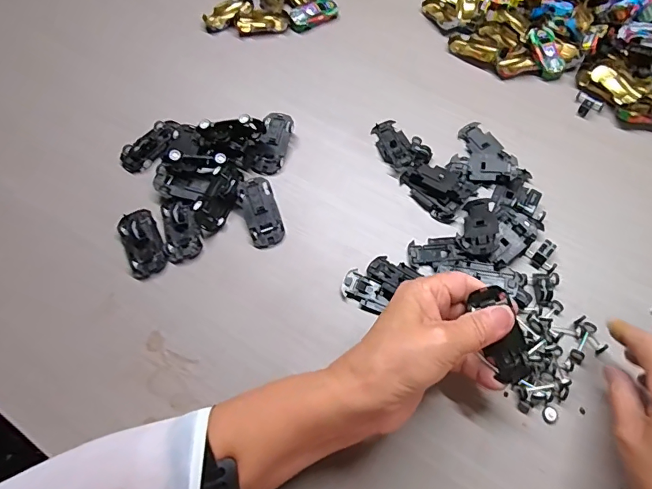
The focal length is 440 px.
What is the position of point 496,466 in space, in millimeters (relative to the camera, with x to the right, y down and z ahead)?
(126, 160, 328)

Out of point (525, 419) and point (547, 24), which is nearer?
point (525, 419)

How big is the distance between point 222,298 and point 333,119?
21.8cm

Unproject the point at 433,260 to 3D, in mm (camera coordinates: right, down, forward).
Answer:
(97, 13, 386)

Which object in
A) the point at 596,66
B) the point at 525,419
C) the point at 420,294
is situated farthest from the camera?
the point at 596,66

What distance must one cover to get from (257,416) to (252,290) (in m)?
0.130

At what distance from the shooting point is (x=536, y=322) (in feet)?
1.155

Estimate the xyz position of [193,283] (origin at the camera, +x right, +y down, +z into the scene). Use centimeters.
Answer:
(-11.0, 3.1, 40.1)

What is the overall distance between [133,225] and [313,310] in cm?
17.8

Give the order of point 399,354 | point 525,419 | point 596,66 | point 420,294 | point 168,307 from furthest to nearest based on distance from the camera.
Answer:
point 596,66 > point 168,307 > point 525,419 > point 420,294 > point 399,354

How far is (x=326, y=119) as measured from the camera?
0.472 metres

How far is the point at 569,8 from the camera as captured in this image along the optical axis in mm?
482

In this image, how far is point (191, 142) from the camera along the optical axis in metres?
0.454

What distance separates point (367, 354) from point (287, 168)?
0.229 metres

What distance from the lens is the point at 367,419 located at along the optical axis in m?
0.277

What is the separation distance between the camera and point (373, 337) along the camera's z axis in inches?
11.37

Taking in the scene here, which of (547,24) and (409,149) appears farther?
(547,24)

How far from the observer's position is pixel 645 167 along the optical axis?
1.376ft

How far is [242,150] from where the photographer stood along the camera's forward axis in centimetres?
43.7

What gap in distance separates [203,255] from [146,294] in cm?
5.4

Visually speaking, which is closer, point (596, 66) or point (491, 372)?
point (491, 372)

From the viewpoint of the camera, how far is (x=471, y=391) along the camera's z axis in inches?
13.34

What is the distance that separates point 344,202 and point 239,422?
0.702 ft
